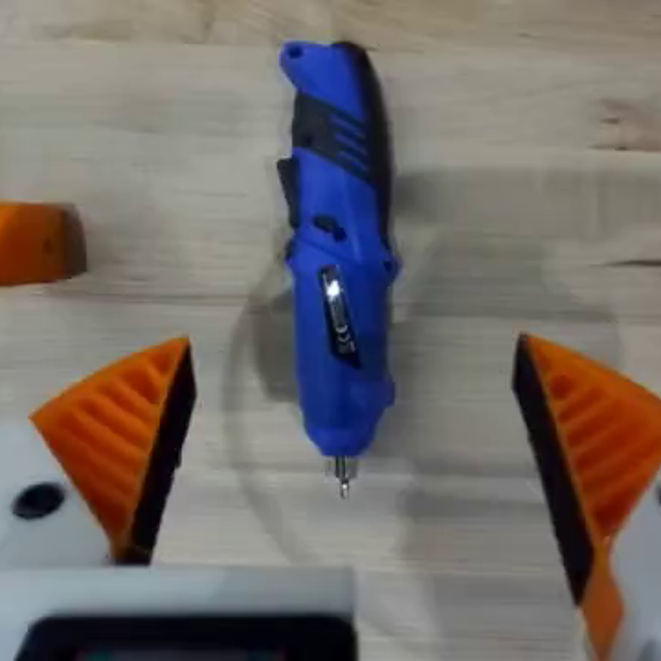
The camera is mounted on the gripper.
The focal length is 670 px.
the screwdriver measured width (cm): 5
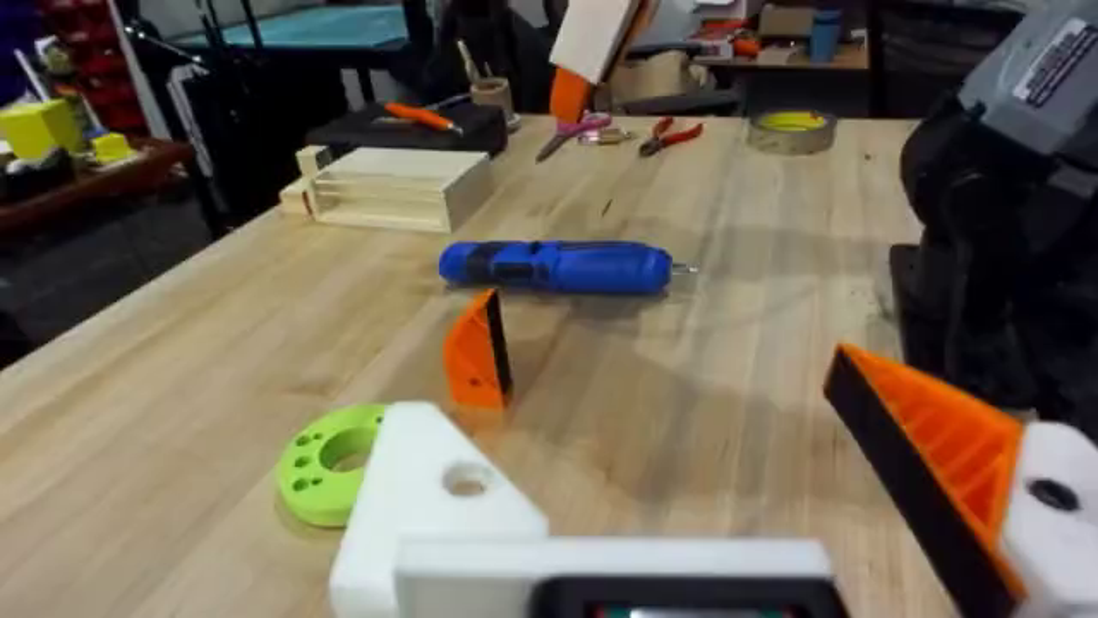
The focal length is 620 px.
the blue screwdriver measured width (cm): 4
